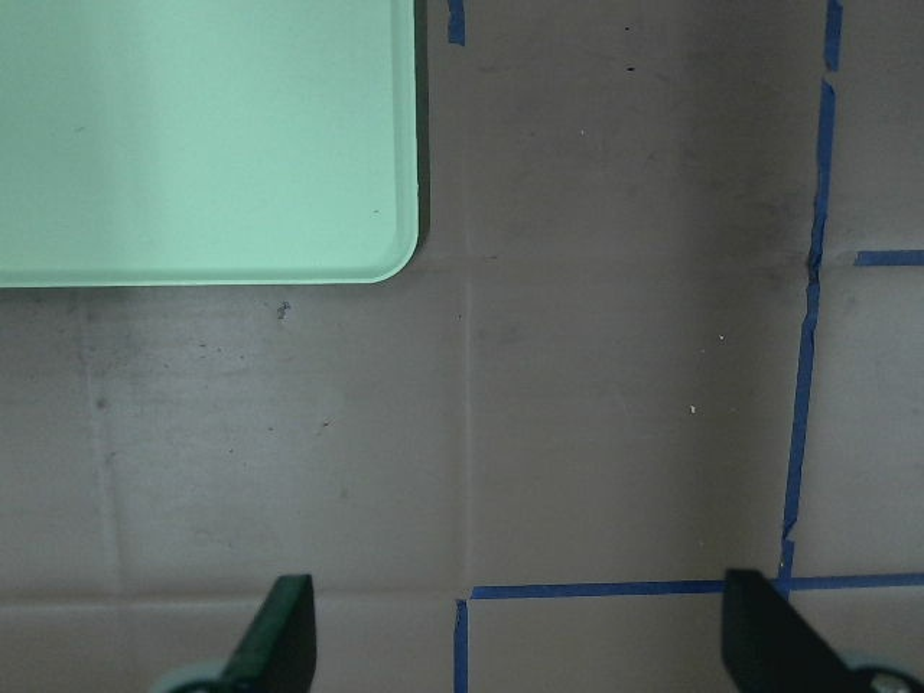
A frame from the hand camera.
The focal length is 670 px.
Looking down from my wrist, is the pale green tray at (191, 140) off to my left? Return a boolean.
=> True
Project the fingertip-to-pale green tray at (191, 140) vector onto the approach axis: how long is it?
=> 26.6cm.
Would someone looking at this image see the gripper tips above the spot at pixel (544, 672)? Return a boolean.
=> True.
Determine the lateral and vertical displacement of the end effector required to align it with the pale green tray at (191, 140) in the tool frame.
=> Left by 18.2cm, then up by 15.8cm.
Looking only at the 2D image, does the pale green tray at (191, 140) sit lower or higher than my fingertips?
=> Higher.
